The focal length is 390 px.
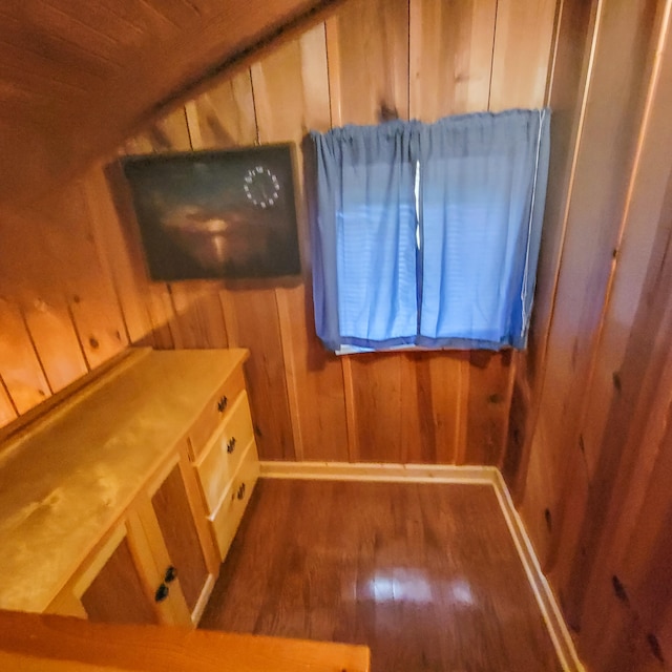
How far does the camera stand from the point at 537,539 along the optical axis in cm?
150

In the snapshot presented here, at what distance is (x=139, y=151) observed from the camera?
155 cm

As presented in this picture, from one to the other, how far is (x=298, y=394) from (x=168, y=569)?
3.04 feet

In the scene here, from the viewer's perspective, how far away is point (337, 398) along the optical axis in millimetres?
1897

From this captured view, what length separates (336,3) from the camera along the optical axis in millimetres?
1330

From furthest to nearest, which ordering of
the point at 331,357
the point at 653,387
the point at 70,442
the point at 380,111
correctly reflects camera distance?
the point at 331,357
the point at 380,111
the point at 70,442
the point at 653,387

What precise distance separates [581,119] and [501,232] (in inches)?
16.3

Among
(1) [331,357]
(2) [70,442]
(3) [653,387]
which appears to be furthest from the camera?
(1) [331,357]

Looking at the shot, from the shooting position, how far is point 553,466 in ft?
4.45

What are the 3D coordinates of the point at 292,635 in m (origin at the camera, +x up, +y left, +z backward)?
(-1.06, 0.15, -1.36)

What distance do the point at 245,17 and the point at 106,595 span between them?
5.37ft

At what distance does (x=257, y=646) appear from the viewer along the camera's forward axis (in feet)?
1.60

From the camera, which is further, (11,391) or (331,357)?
(331,357)

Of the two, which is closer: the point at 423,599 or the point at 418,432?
the point at 423,599

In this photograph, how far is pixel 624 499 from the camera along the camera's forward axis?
0.94 metres

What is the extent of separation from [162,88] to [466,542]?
2.14 meters

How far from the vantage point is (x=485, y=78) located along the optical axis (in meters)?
1.35

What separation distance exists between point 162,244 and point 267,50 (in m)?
0.85

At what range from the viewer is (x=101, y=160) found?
1551 millimetres

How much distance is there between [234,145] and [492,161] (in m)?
0.98

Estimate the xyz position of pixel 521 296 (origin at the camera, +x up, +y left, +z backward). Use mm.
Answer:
(155, -731, -1521)

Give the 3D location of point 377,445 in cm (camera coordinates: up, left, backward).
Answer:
(-56, -21, -197)
